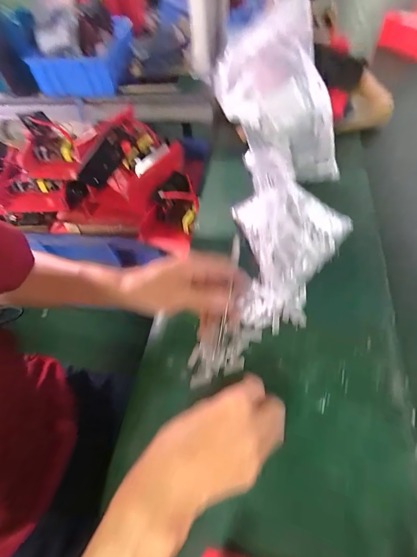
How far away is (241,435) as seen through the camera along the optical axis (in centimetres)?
22.9

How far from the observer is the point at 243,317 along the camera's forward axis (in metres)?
0.362

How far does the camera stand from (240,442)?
0.225 m

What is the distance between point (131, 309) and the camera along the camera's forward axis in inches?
13.26

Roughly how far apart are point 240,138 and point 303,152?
0.191m

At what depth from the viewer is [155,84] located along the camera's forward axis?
73.0 cm

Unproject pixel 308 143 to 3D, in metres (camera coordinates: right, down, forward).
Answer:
(0.158, -0.212, 0.438)

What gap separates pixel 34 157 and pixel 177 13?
0.547 m

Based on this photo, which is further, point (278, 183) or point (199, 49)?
point (199, 49)

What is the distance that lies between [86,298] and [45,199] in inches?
18.26

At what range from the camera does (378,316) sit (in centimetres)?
39.6

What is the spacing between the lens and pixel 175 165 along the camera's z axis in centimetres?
65.1

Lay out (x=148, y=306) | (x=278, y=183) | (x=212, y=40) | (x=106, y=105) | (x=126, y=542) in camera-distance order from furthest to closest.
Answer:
1. (x=106, y=105)
2. (x=212, y=40)
3. (x=278, y=183)
4. (x=148, y=306)
5. (x=126, y=542)

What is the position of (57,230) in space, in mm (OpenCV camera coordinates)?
(-382, -121, 703)

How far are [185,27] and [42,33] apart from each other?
362 mm

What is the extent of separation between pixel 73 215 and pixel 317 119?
580mm

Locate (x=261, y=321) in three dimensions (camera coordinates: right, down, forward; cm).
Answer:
(7.0, 5.7, 36.5)

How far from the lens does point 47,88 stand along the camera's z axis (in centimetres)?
70.0

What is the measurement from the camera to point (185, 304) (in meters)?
0.313

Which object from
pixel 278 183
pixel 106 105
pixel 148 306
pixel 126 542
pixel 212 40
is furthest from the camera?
pixel 106 105

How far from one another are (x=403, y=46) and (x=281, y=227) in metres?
0.909

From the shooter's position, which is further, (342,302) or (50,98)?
(50,98)

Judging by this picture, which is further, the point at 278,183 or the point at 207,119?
the point at 207,119
